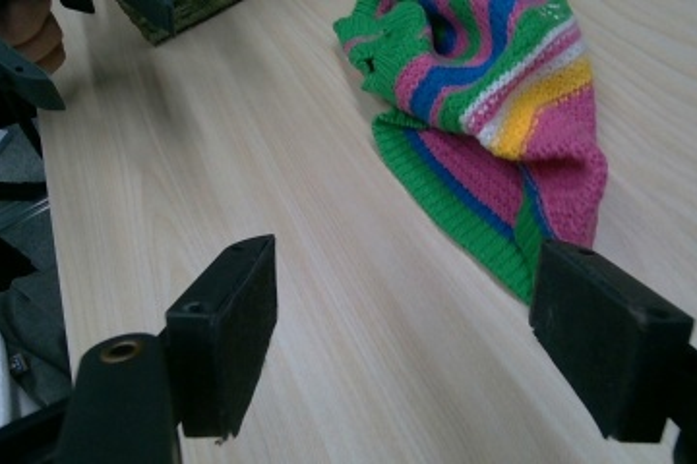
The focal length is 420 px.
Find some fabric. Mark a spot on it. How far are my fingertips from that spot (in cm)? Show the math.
Where the fingertips would meet: pixel (396, 256), depth ≈ 11.2 cm
Fabric: pixel (473, 62), depth ≈ 20.7 cm
Forward = object depth − fingertip depth = 20.7 − 11.2 = 9.5 cm
Right of the fingertips ≈ 4.5 cm
Down from the fingertips ≈ -9.0 cm
Distance = √(forward² + right² + down²) = √(9.5² + 4.5² + (-9.0)²) = 13.8 cm
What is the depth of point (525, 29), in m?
0.186
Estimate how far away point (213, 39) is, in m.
0.326
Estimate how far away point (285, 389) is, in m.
0.189
